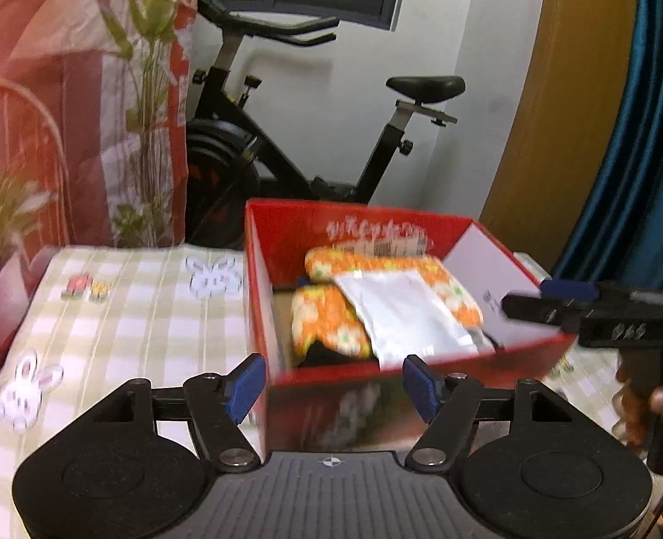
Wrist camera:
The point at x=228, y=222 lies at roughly 1.12 metres from the camera.
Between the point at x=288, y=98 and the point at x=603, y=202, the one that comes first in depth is the point at x=603, y=202.
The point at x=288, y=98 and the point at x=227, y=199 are 0.47 metres apart.
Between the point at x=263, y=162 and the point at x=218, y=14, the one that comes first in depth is the point at x=218, y=14.
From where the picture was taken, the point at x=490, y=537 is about 0.03 metres away.
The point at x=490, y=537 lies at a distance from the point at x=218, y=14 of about 0.95 metres.
